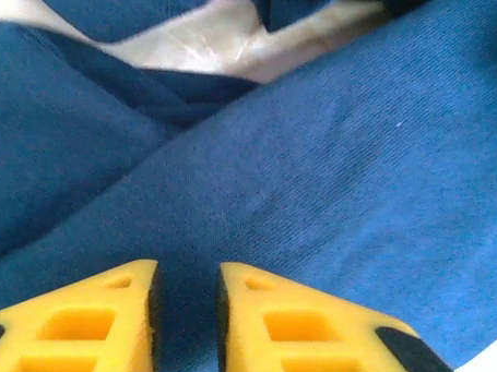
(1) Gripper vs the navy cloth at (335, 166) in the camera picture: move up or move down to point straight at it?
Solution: up
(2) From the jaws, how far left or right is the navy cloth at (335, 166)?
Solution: 0.036 m to the right
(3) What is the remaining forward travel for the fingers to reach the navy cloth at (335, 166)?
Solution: 0.022 m
